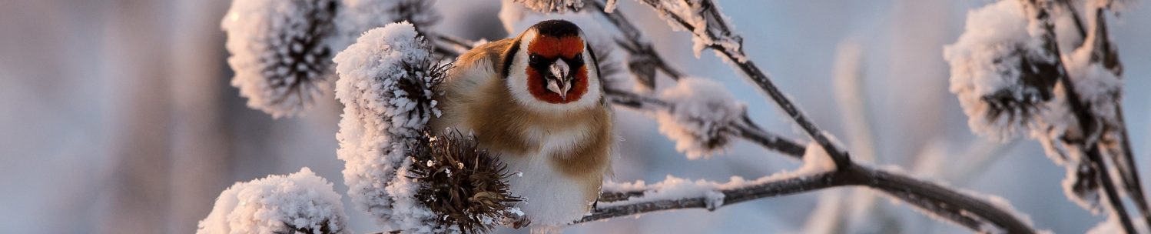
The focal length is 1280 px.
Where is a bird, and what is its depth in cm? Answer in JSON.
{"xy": [535, 117], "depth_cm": 40.6}
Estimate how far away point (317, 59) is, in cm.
48.2
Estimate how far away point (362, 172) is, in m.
0.373
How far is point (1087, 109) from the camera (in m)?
0.488
